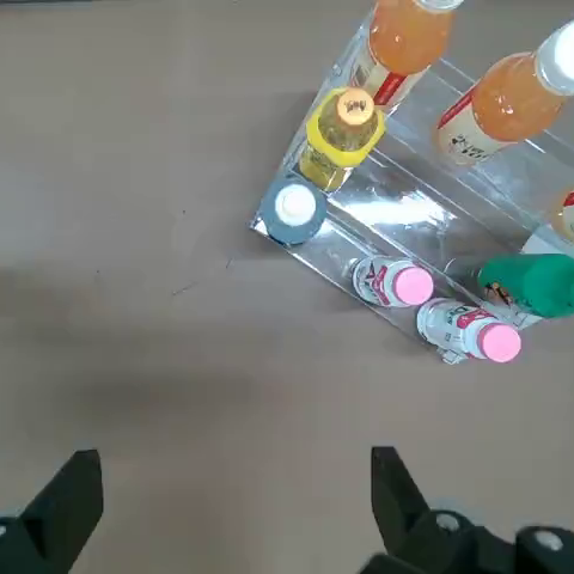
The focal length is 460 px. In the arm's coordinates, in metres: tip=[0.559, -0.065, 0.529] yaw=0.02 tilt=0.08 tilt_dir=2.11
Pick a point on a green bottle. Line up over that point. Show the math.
Green bottle: at (549, 286)
Going straight down, the gripper lands at: (276, 309)
Gap right in the image ≈ 0.264 m
Gap up in the image ≈ 0.041 m
Image right, in the arm's axes = (cos(yaw), sin(yaw)) = (cos(0.02), sin(0.02)) = (1.000, 0.020)
Image up, in the arm's axes = (-sin(yaw), cos(yaw)) = (-0.020, 1.000)
Move = gap right · image right + gap up · image up = 0.264 · (1.000, 0.020) + 0.041 · (-0.020, 1.000) = (0.263, 0.046) m
New position = tip + move = (0.559, -0.065) + (0.263, 0.046) = (0.822, -0.019) m
Length of the move = √(0.263² + 0.046²) = 0.267 m
Lined up before the move (within 0.02 m)? 0.267 ≥ 0.02, so no
